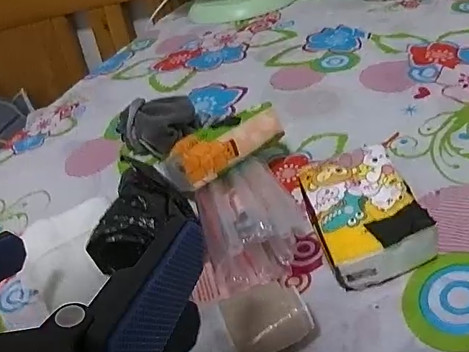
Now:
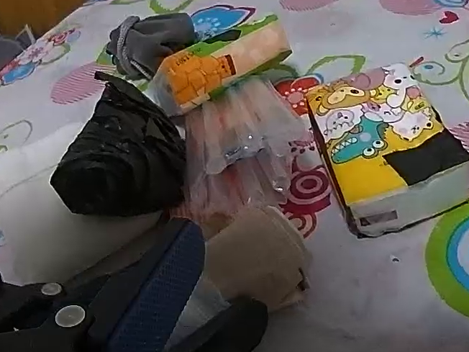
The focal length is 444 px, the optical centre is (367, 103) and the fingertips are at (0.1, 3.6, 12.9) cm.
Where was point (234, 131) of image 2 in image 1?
[241, 208]
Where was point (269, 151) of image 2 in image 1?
[276, 234]
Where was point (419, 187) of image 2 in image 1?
[393, 248]
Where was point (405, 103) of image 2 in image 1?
[381, 179]
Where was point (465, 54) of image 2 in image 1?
[436, 127]
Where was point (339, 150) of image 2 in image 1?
[328, 221]
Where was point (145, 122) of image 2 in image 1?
[166, 201]
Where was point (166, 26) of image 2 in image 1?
[171, 109]
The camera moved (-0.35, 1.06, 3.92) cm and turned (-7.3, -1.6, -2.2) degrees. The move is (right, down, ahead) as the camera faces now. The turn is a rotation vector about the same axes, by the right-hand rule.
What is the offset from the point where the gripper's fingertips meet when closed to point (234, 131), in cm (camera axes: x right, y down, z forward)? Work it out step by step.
In image 1: (241, 208)
Lens distortion: too large to triangulate
Depth by eye ≈ 17.7 cm
Right of the camera ≈ -5.5 cm
Down from the camera ≈ 1.2 cm
Offset = (right, down, depth) - fingertips = (-5.5, 1.2, 17.7) - (0.1, 3.6, 12.9) = (-5.6, -2.4, 4.8) cm
Is that point where the fingertips would close? no
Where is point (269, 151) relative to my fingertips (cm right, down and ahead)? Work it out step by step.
In image 1: (276, 234)
Lens distortion: too large to triangulate
Depth by eye ≈ 16.0 cm
Right of the camera = (x - centre x) × depth / focal length = (269 - 367) × 16.0 / 444 = -3.5 cm
Down from the camera = (y - centre y) × depth / focal length = (151 - 103) × 16.0 / 444 = 1.7 cm
Offset = (right, down, depth) - fingertips = (-3.5, 1.7, 16.0) - (0.1, 3.6, 12.9) = (-3.6, -1.9, 3.1) cm
Is that point where the fingertips would close? no
